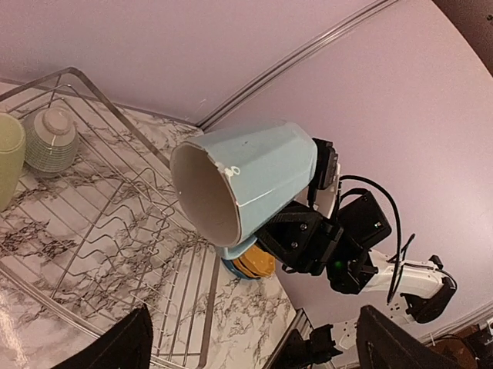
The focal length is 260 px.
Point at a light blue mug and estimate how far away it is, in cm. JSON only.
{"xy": [236, 174], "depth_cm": 15.3}
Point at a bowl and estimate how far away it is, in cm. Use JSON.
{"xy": [51, 137], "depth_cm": 28.6}
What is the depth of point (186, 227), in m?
0.559
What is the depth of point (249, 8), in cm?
50.7
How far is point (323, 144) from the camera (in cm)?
27.0
